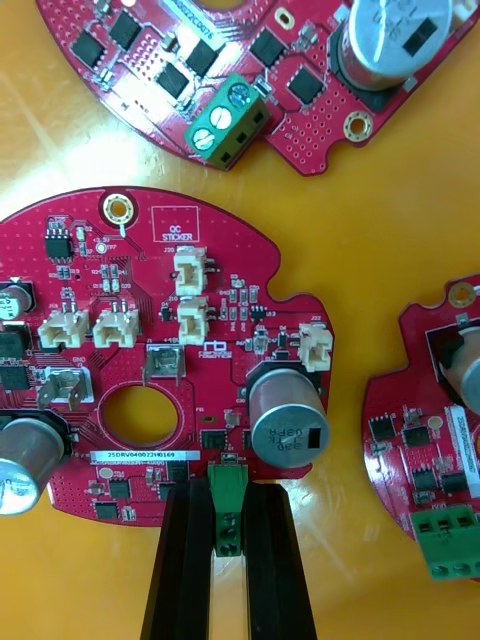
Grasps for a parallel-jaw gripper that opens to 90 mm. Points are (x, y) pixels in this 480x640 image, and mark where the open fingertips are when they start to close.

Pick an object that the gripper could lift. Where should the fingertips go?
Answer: [[172, 73], [284, 183]]

